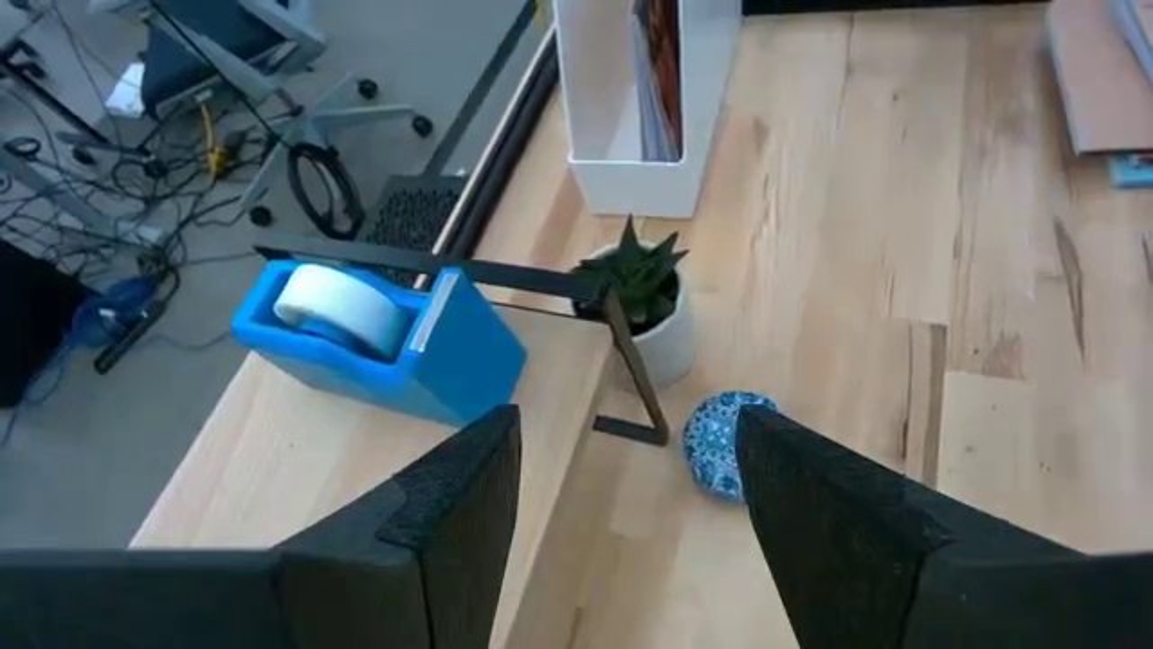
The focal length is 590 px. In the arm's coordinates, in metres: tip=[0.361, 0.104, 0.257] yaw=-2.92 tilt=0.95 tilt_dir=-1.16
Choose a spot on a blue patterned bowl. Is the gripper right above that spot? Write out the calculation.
Blue patterned bowl: pixel (717, 442)
Where the gripper would land: (720, 614)
Error right in the image ~ 0.011 m
Error up in the image ~ 0.083 m
Image right, in the arm's axes = (cos(yaw), sin(yaw)) = (cos(-2.92), sin(-2.92)) = (-0.976, -0.220)
Image up, in the arm's axes = (-sin(yaw), cos(yaw)) = (0.220, -0.976)
Move = error right * image right + error up * image up = 0.011 * (-0.976, -0.220) + 0.083 * (0.220, -0.976) = (0.008, -0.083) m
Goal = tip + move = (0.361, 0.104) + (0.008, -0.083) = (0.369, 0.021) m
Length of the move = sqrt(0.008**2 + (-0.083)**2) = 0.083 m
Lined up (within 0.02 m)? 0.083 >= 0.02, so no
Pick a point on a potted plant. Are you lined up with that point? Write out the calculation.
Potted plant: pixel (640, 307)
Where the gripper would land: (720, 614)
Error right in the image ~ -0.021 m
Error up in the image ~ 0.152 m
Image right, in the arm's axes = (cos(yaw), sin(yaw)) = (cos(-2.92), sin(-2.92)) = (-0.976, -0.220)
Image up, in the arm's axes = (-sin(yaw), cos(yaw)) = (0.220, -0.976)
Move = error right * image right + error up * image up = -0.021 * (-0.976, -0.220) + 0.152 * (0.220, -0.976) = (0.054, -0.144) m
Goal = tip + move = (0.361, 0.104) + (0.054, -0.144) = (0.415, -0.040) m
Length of the move = sqrt(0.054**2 + (-0.144)**2) = 0.154 m
Lined up (within 0.02 m)? 0.154 >= 0.02, so no
